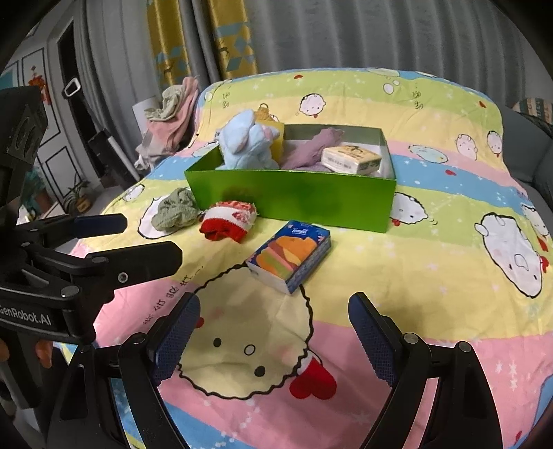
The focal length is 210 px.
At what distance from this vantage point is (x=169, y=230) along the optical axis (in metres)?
0.306

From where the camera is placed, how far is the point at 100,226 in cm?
14.0

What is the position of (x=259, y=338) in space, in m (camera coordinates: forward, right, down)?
(0.162, -0.013, 0.084)

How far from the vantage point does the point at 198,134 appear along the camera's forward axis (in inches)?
24.57

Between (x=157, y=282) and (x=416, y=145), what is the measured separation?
1.941 ft

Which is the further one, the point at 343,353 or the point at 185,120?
the point at 185,120

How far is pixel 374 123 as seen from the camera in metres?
0.458

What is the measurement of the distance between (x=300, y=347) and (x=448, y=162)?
46.5 cm

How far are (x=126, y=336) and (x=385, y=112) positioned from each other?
26.85 inches

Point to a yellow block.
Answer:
[277, 140]

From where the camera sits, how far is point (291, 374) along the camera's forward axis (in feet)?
0.424

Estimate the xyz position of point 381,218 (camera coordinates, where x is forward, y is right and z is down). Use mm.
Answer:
(215, 119, -20)

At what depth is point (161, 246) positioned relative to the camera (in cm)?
9.5

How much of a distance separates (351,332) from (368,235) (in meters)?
0.119

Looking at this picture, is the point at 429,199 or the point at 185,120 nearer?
the point at 429,199

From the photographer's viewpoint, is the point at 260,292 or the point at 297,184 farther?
the point at 297,184

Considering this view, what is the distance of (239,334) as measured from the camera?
0.551 ft

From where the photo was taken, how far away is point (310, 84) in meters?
0.475
